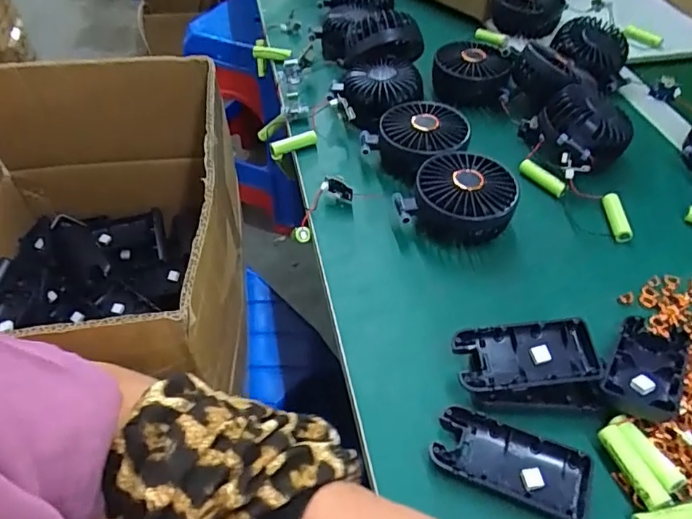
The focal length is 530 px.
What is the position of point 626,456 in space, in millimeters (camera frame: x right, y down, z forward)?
(171, 121, 327)

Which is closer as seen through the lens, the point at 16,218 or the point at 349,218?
the point at 349,218

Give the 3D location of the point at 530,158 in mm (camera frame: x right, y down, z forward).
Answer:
(180, -99, 521)

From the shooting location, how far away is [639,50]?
666mm

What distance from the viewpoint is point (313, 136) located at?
1.799 ft

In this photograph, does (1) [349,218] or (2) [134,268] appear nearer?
(1) [349,218]

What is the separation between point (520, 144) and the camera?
590 mm

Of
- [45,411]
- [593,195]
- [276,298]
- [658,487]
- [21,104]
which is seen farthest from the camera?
[276,298]

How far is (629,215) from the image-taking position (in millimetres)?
477

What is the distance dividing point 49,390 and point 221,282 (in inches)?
7.73

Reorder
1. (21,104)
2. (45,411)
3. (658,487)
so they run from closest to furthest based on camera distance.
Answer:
(45,411) < (658,487) < (21,104)

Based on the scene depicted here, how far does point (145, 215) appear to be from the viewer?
0.669 m

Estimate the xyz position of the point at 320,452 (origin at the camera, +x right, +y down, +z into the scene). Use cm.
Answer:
(-1.2, 9.3, 25.7)

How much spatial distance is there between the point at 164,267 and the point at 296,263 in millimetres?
786

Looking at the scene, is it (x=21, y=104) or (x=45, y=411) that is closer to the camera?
(x=45, y=411)

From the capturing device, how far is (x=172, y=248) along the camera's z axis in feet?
2.355

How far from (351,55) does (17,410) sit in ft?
1.658

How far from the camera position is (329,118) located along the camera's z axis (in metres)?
0.567

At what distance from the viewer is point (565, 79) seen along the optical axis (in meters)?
0.536

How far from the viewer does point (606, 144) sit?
497mm

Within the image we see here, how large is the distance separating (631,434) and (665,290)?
14.5 cm

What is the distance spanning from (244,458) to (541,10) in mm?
667

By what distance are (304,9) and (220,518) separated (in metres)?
0.715
